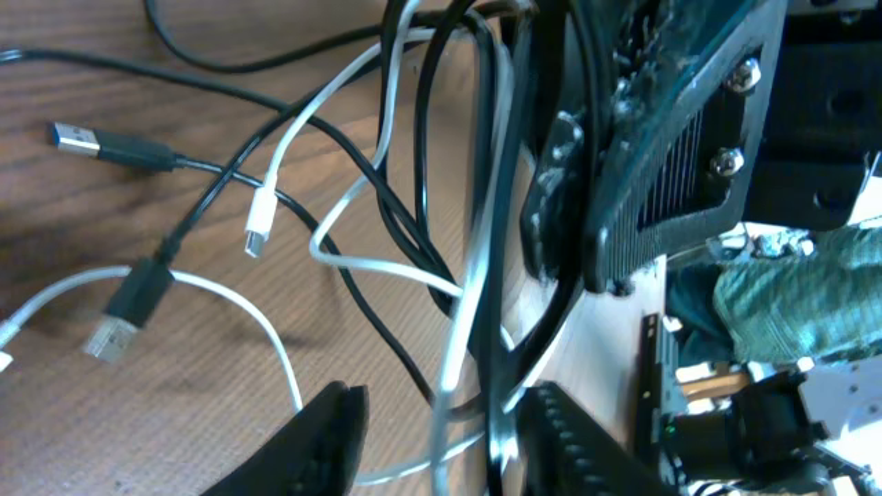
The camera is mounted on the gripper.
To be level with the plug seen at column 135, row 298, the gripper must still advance 6.2 cm.
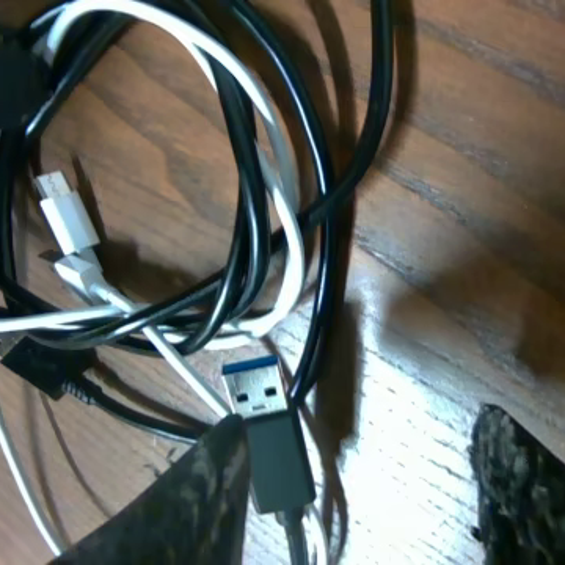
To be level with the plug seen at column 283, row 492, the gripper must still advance 1.1 cm.
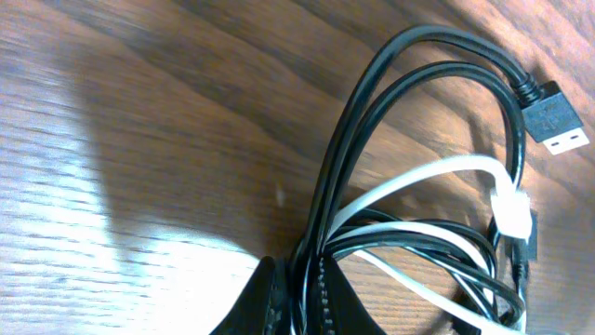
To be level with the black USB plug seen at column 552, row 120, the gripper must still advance 3.6 cm.
